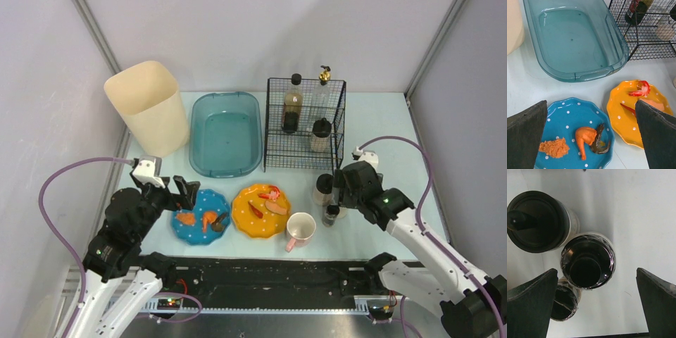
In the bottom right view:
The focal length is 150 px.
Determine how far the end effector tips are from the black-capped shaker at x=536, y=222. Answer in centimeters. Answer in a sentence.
It's 7.4 cm.
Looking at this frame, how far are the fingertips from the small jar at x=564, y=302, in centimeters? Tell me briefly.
About 5.1 cm.
